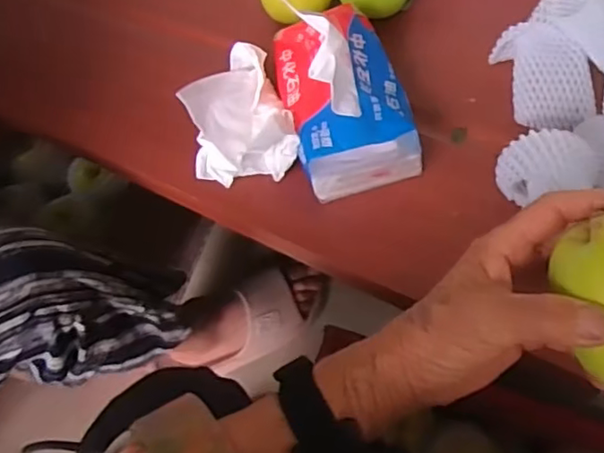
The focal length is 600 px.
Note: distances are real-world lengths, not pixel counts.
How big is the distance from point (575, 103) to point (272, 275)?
50.3 centimetres

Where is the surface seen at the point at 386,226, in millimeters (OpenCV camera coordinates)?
(75, -4, 516)

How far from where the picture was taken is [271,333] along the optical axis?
831 mm

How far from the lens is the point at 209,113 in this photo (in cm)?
47.7

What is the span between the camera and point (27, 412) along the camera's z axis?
89.4 centimetres

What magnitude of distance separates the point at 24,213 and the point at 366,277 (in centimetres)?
57.7

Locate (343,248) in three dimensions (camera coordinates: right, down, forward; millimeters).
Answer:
(38, 15, 522)

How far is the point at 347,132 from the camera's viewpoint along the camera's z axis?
42.8 centimetres

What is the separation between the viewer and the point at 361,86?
0.447 m

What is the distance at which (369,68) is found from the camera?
46.4 centimetres

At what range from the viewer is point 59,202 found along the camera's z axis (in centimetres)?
80.2

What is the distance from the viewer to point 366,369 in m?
0.313

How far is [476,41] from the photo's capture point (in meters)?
0.523

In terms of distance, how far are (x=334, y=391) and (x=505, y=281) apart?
102 mm

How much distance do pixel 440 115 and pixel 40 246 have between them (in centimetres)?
32.6

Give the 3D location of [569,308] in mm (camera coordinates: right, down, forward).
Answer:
(121, 35, 266)

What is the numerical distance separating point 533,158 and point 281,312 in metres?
0.508
